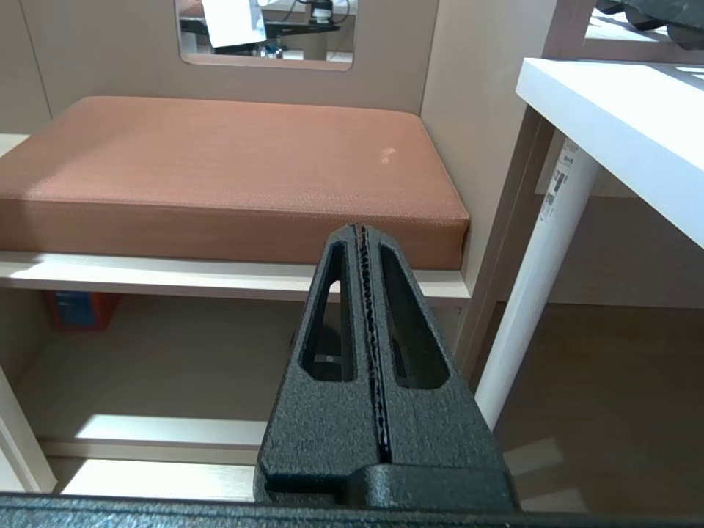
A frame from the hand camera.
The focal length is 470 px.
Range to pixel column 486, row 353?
Somewhere near 68.7 centimetres.
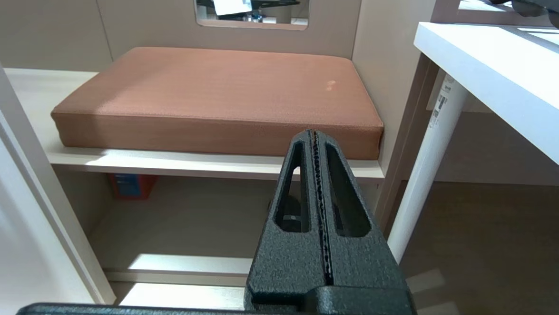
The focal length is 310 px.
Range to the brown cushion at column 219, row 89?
Somewhere near 69.5 centimetres.
